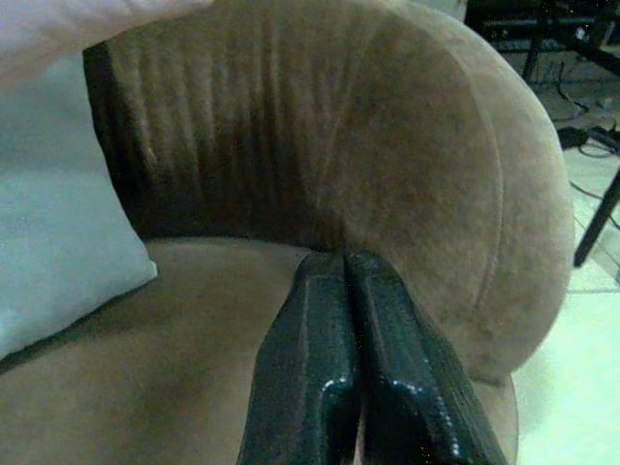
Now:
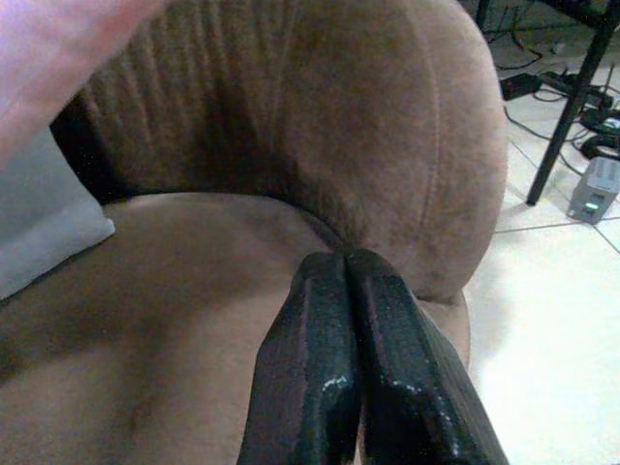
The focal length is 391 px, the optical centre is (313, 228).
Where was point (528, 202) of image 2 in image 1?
[574, 265]
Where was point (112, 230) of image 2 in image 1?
[155, 273]
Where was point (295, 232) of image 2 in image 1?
hidden
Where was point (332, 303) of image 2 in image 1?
on the gripper
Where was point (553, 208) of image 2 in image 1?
[601, 272]
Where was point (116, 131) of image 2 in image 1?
[168, 175]
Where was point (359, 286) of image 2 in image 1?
on the gripper
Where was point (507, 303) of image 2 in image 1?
[549, 373]
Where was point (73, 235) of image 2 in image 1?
[118, 278]
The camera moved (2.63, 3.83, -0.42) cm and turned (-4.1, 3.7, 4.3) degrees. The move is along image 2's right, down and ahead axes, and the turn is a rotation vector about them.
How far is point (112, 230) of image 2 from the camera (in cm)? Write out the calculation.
Same point in image 1: (155, 273)
Lens distortion: small
Corrected for the turn = (155, 273) rotated by (4.1, -3.7, -4.3) degrees = (129, 259)
Disparity in y = 259 - 230 = 29 px
Pixels from centre = 259 - 228 = 31 px
Depth = (focal length * move down - pixels from centre * move ahead) / disparity = (391 * 3.83 - 31 * (-0.42)) / 29 = (1497.53 - (-13.02)) / 29 = 1510.55 / 29 = 52.1 cm
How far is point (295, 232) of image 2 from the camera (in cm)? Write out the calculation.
Same point in image 1: hidden, so can't triangulate
Depth ~ 50.9 cm
